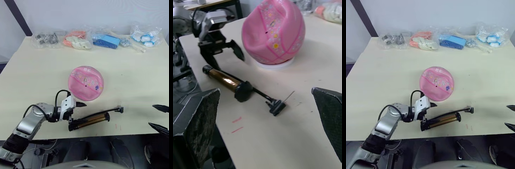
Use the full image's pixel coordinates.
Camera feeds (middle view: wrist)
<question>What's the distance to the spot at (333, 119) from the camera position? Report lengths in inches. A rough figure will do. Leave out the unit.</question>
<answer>3</answer>
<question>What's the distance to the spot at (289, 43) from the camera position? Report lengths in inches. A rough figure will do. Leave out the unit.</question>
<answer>12</answer>
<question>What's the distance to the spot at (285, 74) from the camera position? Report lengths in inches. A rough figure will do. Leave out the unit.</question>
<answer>13</answer>
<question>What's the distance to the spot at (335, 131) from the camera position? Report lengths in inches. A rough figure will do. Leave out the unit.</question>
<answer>3</answer>
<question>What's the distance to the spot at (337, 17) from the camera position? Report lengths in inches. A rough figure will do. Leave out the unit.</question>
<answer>22</answer>
